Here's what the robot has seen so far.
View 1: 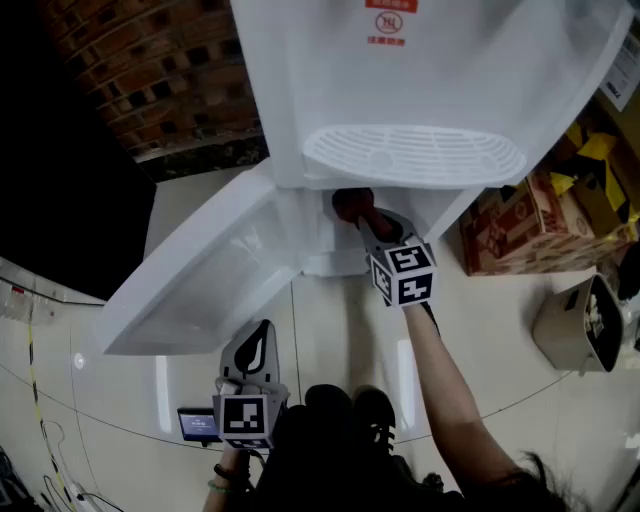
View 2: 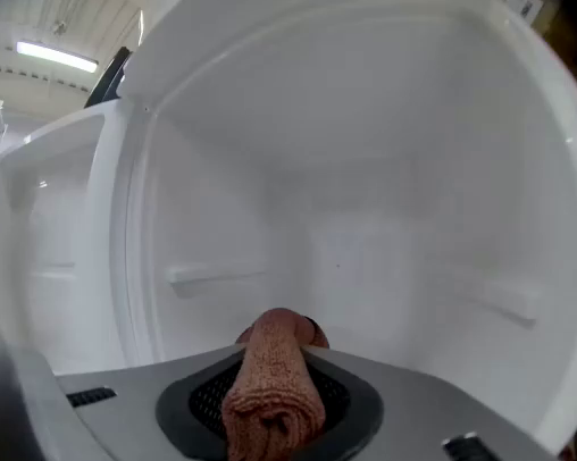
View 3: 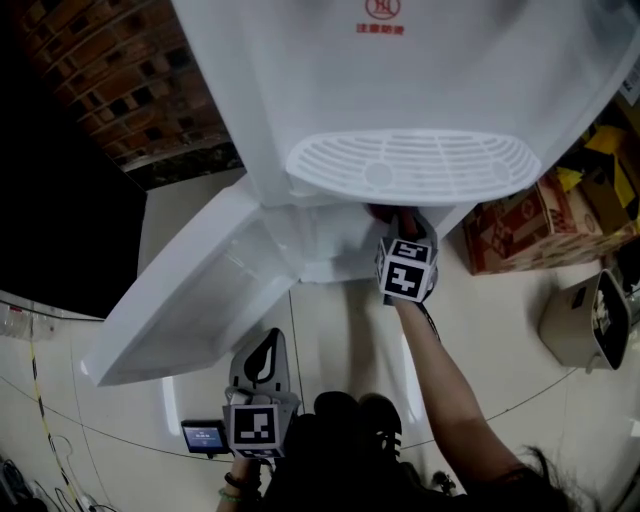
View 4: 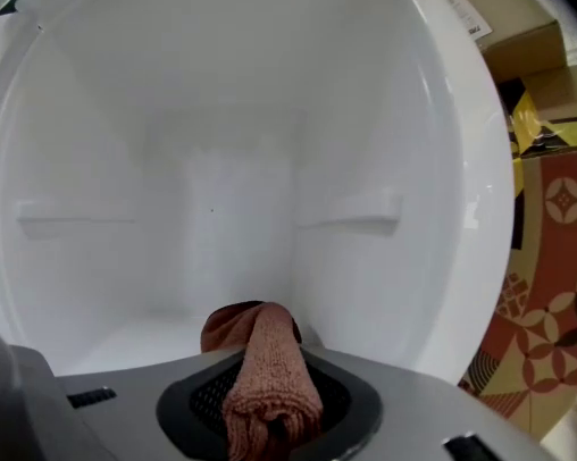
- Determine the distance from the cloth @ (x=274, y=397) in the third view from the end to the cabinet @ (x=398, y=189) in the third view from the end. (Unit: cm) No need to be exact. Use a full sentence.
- The cabinet @ (x=398, y=189) in the third view from the end lies at a distance from the cloth @ (x=274, y=397) in the third view from the end of about 22 centimetres.
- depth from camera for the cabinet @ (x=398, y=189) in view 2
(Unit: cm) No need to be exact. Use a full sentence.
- The range from the camera to the cabinet @ (x=398, y=189) in view 2 is 18 centimetres.
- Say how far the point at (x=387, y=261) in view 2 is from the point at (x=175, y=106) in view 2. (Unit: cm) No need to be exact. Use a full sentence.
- The distance separating the point at (x=387, y=261) in view 2 and the point at (x=175, y=106) in view 2 is roughly 26 centimetres.
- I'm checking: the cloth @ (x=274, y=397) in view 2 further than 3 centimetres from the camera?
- yes
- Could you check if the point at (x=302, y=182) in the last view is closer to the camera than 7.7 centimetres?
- no
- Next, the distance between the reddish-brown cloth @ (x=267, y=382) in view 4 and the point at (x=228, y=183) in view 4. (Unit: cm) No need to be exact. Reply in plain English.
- Straight-line distance, the reddish-brown cloth @ (x=267, y=382) in view 4 to the point at (x=228, y=183) in view 4: 19 centimetres.
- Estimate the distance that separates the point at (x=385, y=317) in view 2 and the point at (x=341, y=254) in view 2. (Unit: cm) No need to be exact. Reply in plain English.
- Straight-line distance, the point at (x=385, y=317) in view 2 to the point at (x=341, y=254) in view 2: 9 centimetres.
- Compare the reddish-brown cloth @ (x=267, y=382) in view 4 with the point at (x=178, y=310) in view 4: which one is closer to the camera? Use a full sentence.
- In the comparison between the reddish-brown cloth @ (x=267, y=382) in view 4 and the point at (x=178, y=310) in view 4, the closer to the camera is the reddish-brown cloth @ (x=267, y=382) in view 4.
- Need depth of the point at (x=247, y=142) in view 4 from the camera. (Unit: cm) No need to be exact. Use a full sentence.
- The distance between the lens and the point at (x=247, y=142) in view 4 is 19 centimetres.
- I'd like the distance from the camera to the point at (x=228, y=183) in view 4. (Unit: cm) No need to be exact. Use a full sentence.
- The point at (x=228, y=183) in view 4 sits 19 centimetres from the camera.
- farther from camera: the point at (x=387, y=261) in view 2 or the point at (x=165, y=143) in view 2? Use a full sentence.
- For the point at (x=387, y=261) in view 2 versus the point at (x=165, y=143) in view 2, the deeper object is the point at (x=387, y=261) in view 2.
